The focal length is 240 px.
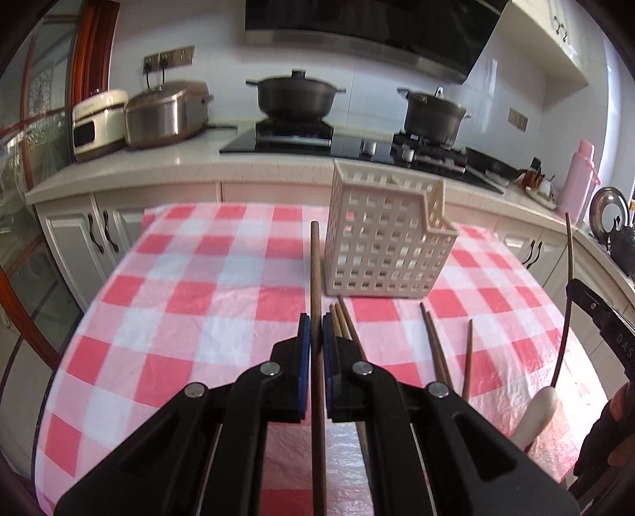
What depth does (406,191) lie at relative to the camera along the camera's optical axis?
21.3cm

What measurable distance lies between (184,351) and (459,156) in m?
0.865

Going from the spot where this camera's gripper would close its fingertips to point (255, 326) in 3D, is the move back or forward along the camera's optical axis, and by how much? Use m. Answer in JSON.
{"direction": "forward", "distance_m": 0.122}

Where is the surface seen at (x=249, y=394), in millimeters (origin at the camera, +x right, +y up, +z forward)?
(-20, -39, 62)

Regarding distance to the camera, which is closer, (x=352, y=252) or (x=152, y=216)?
(x=352, y=252)

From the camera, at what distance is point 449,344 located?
0.823 feet

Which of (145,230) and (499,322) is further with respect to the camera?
(145,230)

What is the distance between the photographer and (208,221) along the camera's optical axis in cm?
42.4

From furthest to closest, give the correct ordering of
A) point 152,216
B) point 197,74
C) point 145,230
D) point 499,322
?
point 197,74, point 152,216, point 145,230, point 499,322

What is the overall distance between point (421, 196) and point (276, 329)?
7.93 inches

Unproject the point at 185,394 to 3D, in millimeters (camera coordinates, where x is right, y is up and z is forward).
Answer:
(-40, -40, 59)

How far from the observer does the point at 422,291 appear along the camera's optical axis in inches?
11.84

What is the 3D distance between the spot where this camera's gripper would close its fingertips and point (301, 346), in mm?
41

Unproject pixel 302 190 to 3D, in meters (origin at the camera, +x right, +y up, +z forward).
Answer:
(-0.029, 0.143, 0.482)

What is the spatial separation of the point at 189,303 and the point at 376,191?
0.242 meters

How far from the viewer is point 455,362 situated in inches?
9.03

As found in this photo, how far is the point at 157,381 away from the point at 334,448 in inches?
6.75

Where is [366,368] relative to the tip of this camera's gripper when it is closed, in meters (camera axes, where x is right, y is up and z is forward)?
(0.016, 0.000, -0.058)

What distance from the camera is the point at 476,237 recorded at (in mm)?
503

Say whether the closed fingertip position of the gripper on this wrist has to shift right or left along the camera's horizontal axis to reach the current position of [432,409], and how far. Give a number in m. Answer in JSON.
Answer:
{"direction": "right", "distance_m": 0.033}

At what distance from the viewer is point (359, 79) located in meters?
0.798

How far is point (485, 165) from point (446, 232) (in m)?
0.898

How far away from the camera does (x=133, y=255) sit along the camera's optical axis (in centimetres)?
31.8

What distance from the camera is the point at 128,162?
1.484ft

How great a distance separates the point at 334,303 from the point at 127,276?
29.9 cm

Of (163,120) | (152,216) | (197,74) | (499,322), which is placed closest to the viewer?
(499,322)
